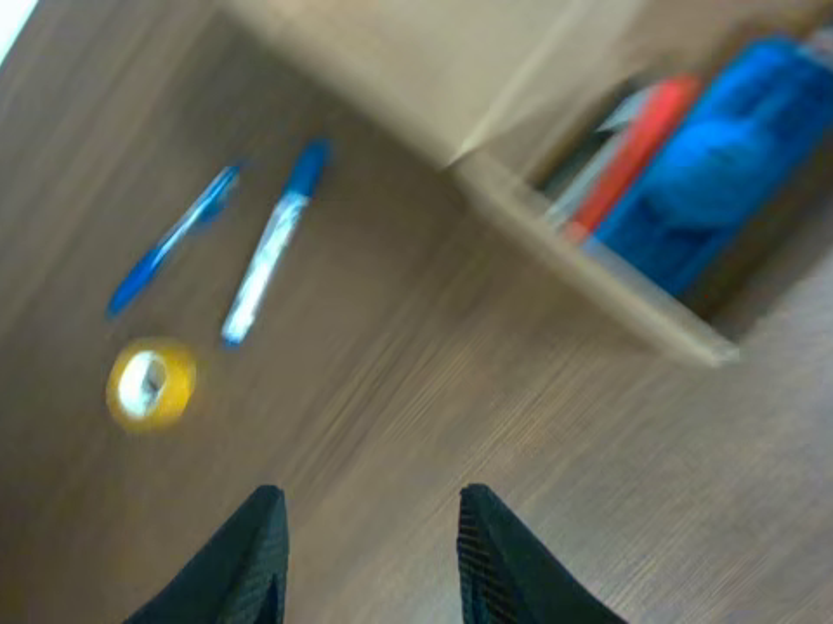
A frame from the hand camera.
the marker at (314, 156) relative to gripper ... 41mm to the left, 4mm up, 296mm forward
